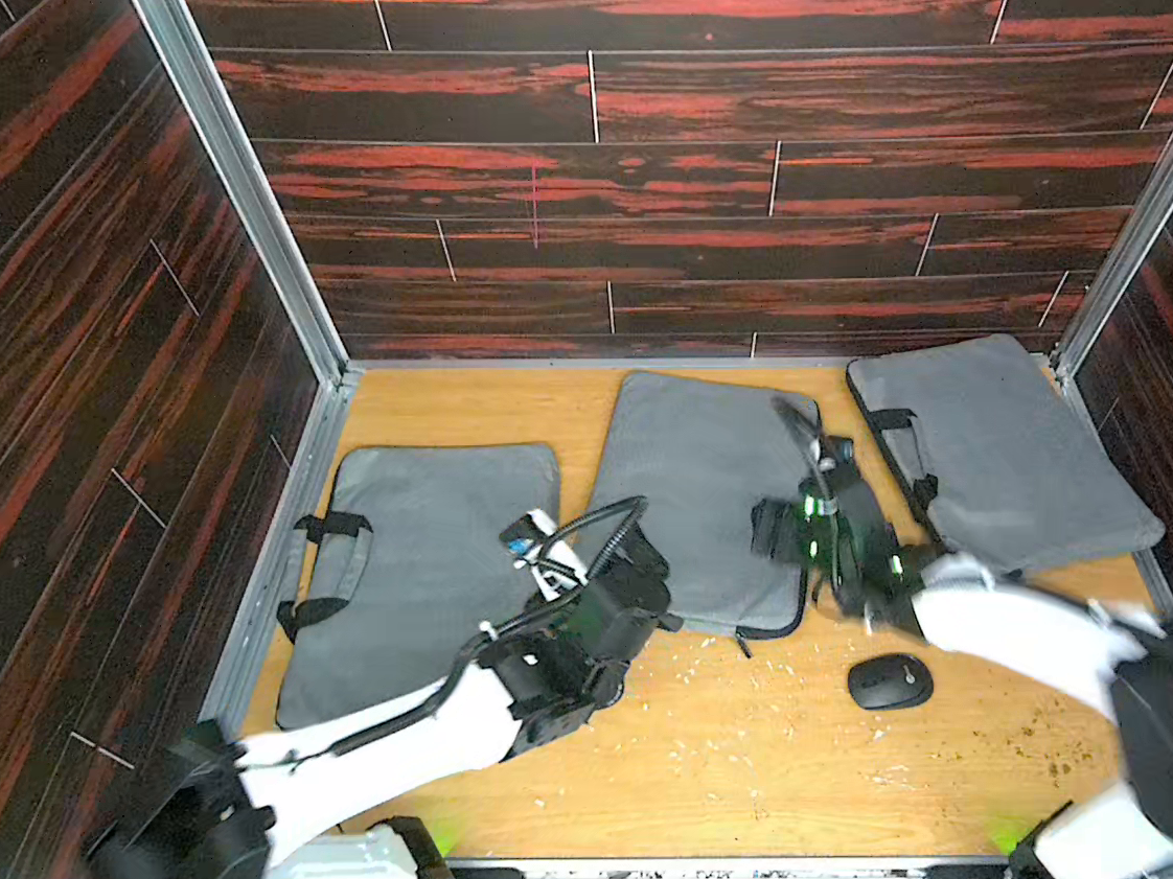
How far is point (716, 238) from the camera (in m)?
1.06
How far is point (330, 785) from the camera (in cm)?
46.1
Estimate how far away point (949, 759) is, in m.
0.84
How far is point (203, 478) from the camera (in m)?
0.92
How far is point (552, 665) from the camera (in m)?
0.63
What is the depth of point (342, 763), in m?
0.47
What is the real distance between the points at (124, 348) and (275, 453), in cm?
34.3
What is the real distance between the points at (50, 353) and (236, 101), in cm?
40.1
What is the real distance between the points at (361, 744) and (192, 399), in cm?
59.6
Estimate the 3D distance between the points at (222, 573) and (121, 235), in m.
0.42
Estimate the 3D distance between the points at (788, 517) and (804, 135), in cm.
47.5
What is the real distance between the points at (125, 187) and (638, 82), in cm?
55.6
